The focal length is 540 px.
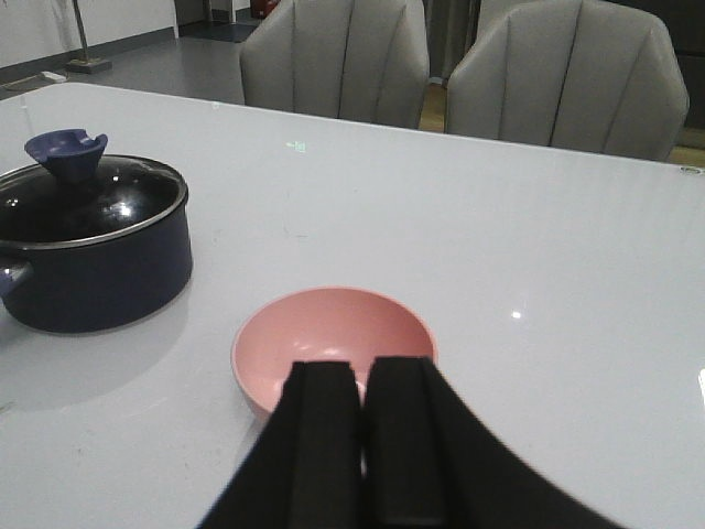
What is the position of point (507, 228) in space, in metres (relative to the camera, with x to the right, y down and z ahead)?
(0.182, -0.027, 0.626)

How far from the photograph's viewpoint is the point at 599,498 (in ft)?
1.102

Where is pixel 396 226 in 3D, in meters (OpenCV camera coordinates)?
(0.054, -0.029, 0.624)

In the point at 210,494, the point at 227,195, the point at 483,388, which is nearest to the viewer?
the point at 210,494

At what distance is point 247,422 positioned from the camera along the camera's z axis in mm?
376

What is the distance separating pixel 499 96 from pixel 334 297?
96.7cm

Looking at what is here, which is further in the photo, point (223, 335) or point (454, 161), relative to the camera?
point (454, 161)

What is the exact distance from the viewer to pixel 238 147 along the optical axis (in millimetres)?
821

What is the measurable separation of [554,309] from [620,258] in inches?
5.26

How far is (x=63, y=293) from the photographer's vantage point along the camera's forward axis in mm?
415

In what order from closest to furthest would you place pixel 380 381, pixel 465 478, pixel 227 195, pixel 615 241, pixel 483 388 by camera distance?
pixel 465 478 → pixel 380 381 → pixel 483 388 → pixel 615 241 → pixel 227 195

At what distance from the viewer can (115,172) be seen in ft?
1.584

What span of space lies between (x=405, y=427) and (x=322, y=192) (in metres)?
0.612

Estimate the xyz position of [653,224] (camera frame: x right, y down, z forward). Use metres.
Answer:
(0.358, -0.032, 0.643)

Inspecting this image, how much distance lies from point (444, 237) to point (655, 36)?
2.755 ft

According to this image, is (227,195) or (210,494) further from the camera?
(227,195)

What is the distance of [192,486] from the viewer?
1.095 feet

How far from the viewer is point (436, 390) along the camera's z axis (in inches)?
3.95

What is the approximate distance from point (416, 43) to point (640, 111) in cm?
50.0

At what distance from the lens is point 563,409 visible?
1.297ft

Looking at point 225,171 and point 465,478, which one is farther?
point 225,171

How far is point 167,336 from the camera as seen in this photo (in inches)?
17.66

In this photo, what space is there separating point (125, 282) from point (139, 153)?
0.412 metres
